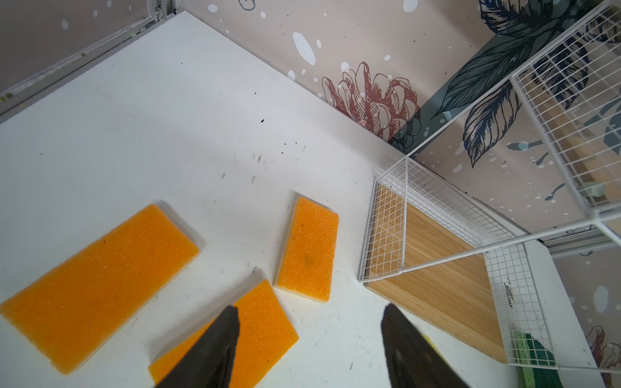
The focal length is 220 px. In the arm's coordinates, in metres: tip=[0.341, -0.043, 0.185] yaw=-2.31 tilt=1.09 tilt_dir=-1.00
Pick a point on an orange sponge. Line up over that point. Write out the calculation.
Orange sponge: at (265, 329)
Going straight down, the gripper lands at: (231, 329)
Offset right in the image ≈ 0.032 m
Offset up in the image ≈ -0.001 m
Image right, in the arm's axes = (cos(yaw), sin(yaw)) = (cos(-2.31), sin(-2.31)) = (-0.674, -0.739)
Image up, in the arm's axes = (-sin(yaw), cos(yaw)) = (0.739, -0.674)
Move = offset right * image right + offset up * image up = 0.032 * (-0.674, -0.739) + (-0.001) * (0.739, -0.674) = (-0.022, -0.023) m
New position = tip + move = (0.341, -0.043) + (-0.022, -0.023) = (0.319, -0.066) m
Distance to move = sqrt((-0.022)^2 + (-0.023)^2) = 0.032 m
Lined up before moving (within 0.02 m)? 0.032 >= 0.02, so no
